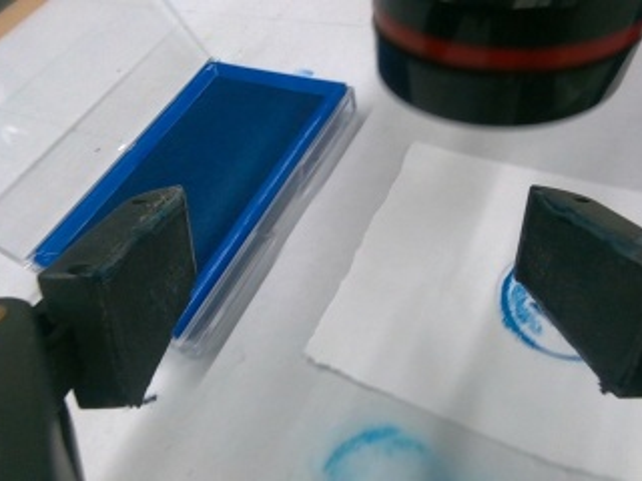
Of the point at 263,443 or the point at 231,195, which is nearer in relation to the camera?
the point at 263,443

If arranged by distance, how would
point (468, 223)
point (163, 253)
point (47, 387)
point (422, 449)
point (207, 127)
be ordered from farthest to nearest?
point (207, 127) > point (468, 223) > point (422, 449) > point (163, 253) > point (47, 387)

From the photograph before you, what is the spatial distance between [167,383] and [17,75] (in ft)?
0.897

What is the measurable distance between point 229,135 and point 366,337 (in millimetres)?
113

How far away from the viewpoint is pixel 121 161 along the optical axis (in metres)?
0.203

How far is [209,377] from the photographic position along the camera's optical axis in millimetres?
154

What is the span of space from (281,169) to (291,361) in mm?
78

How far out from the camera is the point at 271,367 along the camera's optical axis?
0.151 m

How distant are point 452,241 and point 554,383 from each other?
0.192 feet

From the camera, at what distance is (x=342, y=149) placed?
0.660 ft

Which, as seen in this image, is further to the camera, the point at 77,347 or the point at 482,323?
the point at 482,323

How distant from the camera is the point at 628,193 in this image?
0.519 ft

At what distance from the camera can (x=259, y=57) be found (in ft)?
0.839

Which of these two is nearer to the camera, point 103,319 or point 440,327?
point 103,319

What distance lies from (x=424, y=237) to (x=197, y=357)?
3.77 inches

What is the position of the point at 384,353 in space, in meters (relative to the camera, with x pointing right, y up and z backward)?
(0.021, -0.038, -0.145)

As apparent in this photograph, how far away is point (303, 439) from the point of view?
136 millimetres

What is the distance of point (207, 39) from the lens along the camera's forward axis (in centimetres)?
27.9

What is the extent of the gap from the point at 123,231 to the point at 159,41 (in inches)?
10.17

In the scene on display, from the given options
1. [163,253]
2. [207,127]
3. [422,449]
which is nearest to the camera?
[163,253]

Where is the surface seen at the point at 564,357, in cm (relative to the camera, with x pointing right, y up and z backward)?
(7.6, -3.6, -13.2)

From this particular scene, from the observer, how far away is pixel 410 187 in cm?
18.1

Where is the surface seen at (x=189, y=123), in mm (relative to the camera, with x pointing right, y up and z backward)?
(-64, 57, -212)
